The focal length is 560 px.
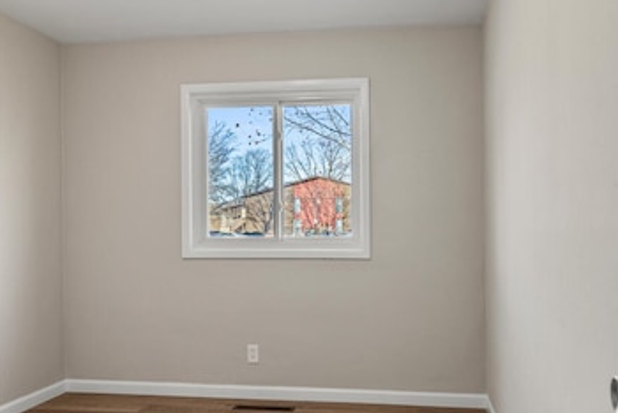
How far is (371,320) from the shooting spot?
3.56 metres

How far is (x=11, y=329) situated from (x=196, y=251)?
3.83 ft

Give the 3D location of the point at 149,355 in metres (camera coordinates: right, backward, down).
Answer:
(-1.07, -3.87, 1.01)

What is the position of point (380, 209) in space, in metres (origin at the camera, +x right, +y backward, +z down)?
(0.47, -3.57, 0.02)

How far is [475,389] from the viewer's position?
3409 mm

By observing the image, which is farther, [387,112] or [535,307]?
[387,112]

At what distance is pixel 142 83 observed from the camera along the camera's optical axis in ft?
12.9

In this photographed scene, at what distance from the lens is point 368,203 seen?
360cm

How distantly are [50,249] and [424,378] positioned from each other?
2621 millimetres

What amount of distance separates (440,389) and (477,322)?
0.49 meters

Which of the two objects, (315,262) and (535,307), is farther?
(315,262)

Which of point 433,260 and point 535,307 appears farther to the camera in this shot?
point 433,260

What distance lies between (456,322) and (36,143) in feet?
9.62

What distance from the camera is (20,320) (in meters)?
3.63

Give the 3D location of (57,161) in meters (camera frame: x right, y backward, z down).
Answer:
(-1.69, -3.99, -0.30)

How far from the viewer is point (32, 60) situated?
3812 mm

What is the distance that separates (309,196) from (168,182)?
951mm

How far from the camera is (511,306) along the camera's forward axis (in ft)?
7.84

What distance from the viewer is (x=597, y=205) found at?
1.18 meters

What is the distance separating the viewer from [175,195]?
3.86m

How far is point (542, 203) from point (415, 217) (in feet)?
5.97
